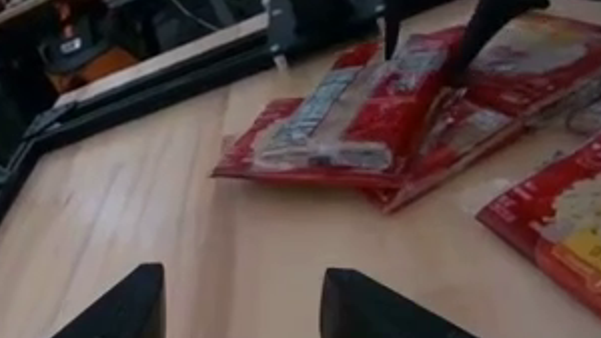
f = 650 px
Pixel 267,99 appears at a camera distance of 62.9 centimetres.
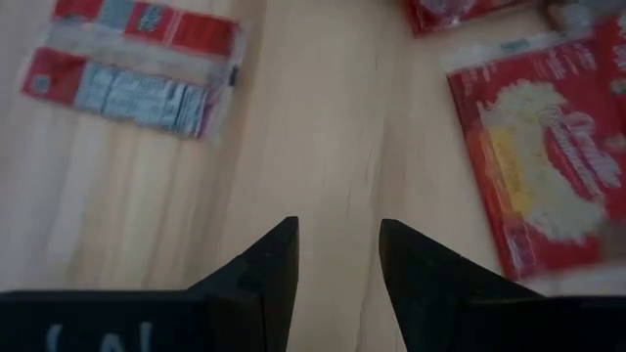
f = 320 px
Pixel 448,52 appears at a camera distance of 24.9 centimetres.
